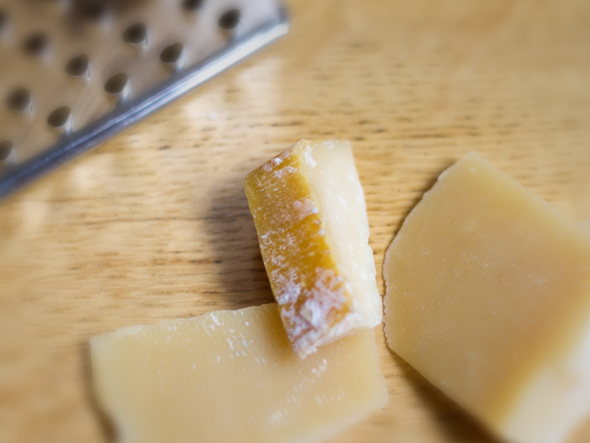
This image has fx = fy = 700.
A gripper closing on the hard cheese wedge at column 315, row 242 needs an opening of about 2 centimeters.
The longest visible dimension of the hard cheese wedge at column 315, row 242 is 4 centimeters.
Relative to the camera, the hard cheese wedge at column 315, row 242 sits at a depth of 13 centimeters.
